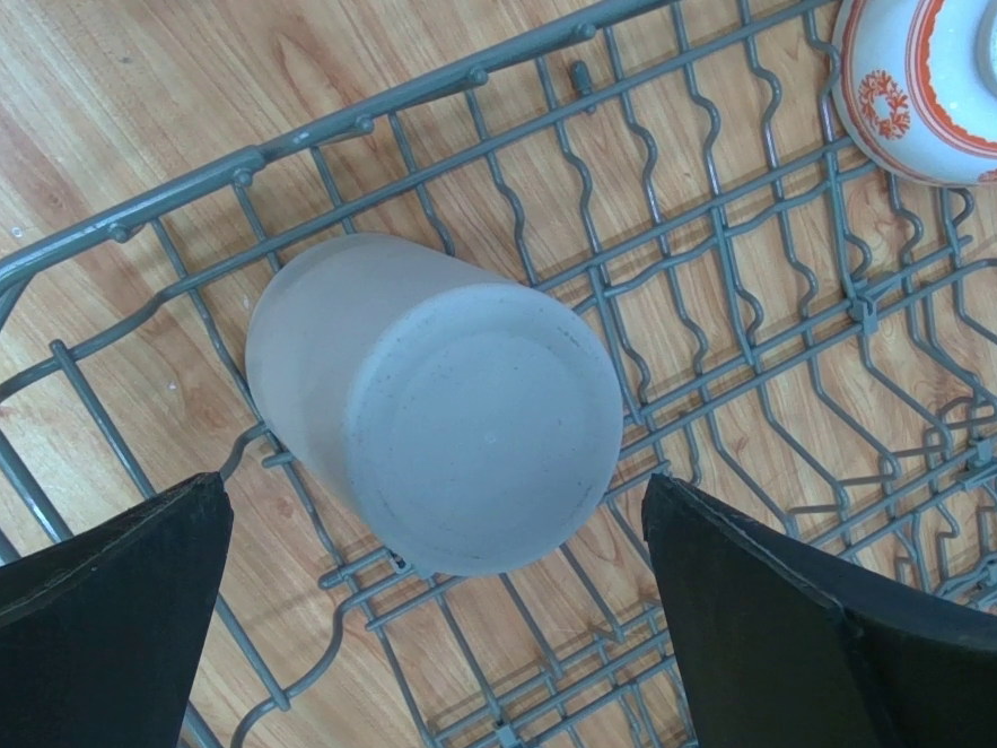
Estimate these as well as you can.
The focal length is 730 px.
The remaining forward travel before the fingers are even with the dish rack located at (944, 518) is 4.7 inches.
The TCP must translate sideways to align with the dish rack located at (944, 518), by 10.7 inches to the right.
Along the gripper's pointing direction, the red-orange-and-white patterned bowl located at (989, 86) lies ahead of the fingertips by 6.1 inches.
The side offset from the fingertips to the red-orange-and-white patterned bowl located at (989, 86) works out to 7.3 inches to the right.
